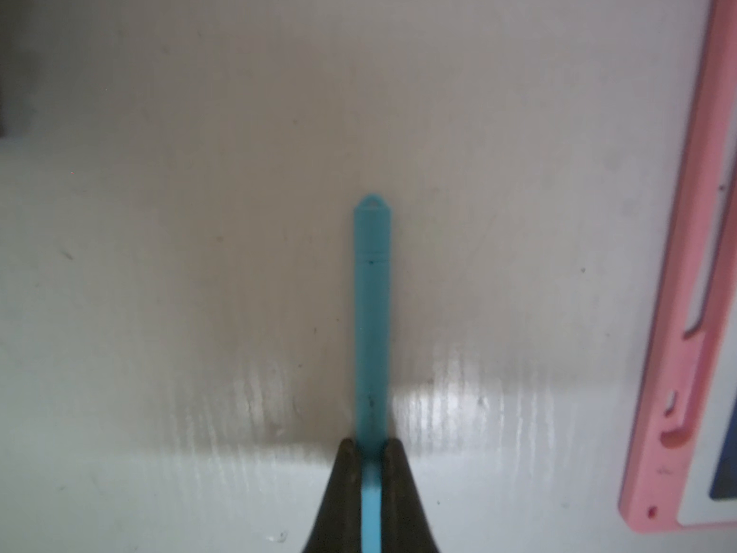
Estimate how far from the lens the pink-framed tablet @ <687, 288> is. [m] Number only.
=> 0.083
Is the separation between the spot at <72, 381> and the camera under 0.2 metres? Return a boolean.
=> true
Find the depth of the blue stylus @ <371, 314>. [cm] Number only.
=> 8.3
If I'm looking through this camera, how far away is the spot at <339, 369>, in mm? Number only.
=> 90
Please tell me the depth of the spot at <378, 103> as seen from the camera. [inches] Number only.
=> 2.8
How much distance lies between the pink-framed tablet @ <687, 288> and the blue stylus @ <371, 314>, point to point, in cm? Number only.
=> 8.3
